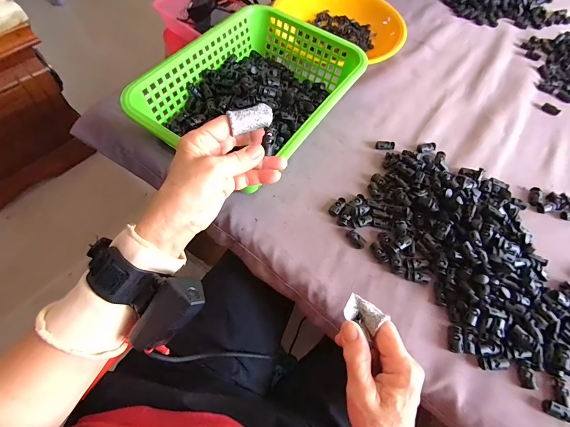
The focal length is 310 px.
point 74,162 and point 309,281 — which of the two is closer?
point 309,281

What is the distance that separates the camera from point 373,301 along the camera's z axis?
356 millimetres

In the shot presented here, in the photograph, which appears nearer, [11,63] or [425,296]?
[425,296]

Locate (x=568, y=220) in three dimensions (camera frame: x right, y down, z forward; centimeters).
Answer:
(39.0, 0.9, 43.1)

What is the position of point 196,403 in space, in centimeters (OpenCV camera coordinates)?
(-8.9, 19.2, 31.1)

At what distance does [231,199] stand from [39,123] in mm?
774

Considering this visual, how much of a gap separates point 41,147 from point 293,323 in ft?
2.960

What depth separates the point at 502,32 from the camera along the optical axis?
63.6 centimetres

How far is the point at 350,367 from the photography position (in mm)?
260

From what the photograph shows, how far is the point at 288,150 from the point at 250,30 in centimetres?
27.9

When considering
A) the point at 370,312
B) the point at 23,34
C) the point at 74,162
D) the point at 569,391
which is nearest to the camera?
the point at 370,312

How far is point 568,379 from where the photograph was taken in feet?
1.106

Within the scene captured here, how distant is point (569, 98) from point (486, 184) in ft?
0.966

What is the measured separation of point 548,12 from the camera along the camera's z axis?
0.688 meters

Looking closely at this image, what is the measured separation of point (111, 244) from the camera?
0.248 meters

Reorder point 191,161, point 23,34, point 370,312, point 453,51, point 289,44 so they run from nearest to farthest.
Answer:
point 191,161
point 370,312
point 289,44
point 453,51
point 23,34

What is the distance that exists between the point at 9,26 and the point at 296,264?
2.591 ft

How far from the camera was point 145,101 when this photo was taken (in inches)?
15.37

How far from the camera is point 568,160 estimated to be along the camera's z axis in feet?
1.616

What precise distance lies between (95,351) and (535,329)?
436 mm

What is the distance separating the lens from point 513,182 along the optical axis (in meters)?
0.457

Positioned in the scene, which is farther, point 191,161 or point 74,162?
point 74,162

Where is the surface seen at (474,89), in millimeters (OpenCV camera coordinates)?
(334, -219, 545)
